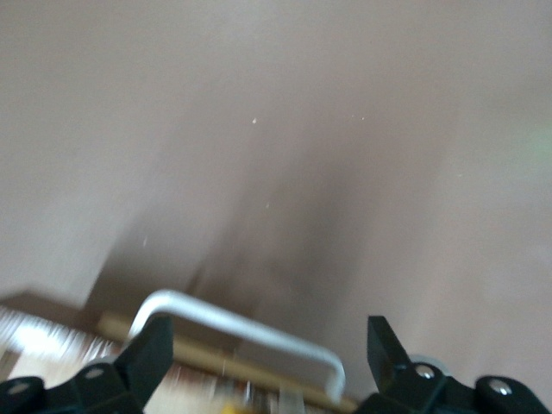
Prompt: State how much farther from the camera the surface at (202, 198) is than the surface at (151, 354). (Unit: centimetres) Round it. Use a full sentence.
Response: The difference in camera distance, the surface at (202, 198) minus the surface at (151, 354), is 26cm.

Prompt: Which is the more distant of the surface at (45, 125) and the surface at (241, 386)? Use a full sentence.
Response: Between the surface at (45, 125) and the surface at (241, 386), the one lying at greater depth is the surface at (45, 125).

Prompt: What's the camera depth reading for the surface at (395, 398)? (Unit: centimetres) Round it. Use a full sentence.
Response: The camera sees the surface at (395, 398) at a depth of 9cm.

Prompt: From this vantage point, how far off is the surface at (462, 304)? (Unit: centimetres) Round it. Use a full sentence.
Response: From where the picture was taken, the surface at (462, 304) is about 47cm away.

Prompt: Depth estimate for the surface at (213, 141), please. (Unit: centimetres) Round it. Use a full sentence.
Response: Measured from the camera, the surface at (213, 141) is 39cm away.

